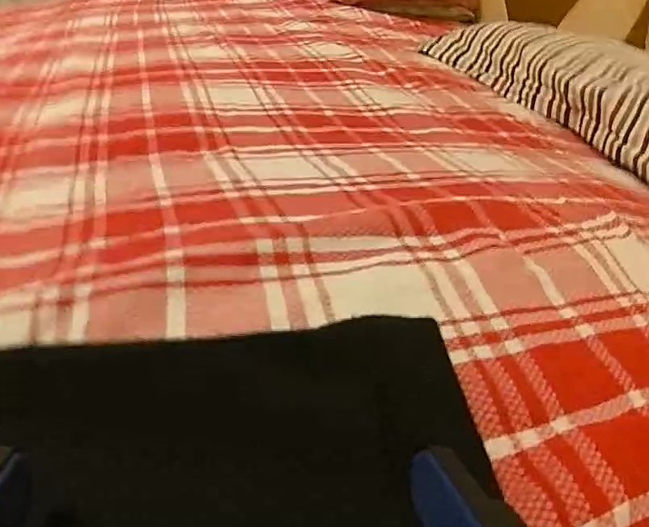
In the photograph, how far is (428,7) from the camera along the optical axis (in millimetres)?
1030

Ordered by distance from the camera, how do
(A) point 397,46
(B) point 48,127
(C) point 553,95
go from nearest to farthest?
(B) point 48,127 < (C) point 553,95 < (A) point 397,46

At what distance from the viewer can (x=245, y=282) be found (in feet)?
0.672

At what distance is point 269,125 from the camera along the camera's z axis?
1.343ft

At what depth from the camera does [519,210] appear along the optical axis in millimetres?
287

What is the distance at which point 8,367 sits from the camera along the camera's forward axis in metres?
0.140

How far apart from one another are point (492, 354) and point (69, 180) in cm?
28.1

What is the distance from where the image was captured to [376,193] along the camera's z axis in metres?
0.305

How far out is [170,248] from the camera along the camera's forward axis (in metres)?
0.218

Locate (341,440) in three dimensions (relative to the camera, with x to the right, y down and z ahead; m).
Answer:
(0.006, 0.049, 0.132)

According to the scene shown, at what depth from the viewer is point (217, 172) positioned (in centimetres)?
32.1

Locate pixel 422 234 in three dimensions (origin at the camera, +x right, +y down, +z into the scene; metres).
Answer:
(0.050, -0.015, 0.249)

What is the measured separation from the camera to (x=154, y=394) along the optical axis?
0.456 feet

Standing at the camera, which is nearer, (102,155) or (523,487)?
(523,487)

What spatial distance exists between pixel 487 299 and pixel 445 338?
1.40 inches

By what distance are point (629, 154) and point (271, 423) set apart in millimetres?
483

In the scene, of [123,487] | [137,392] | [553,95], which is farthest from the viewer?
[553,95]

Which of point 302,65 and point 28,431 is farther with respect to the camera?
point 302,65

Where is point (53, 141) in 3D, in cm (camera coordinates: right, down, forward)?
(-21.4, -10.5, 35.1)

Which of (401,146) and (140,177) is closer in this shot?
(140,177)

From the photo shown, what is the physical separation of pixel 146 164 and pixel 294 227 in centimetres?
14.7

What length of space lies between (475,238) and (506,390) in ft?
0.350

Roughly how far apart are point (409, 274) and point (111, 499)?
5.99 inches
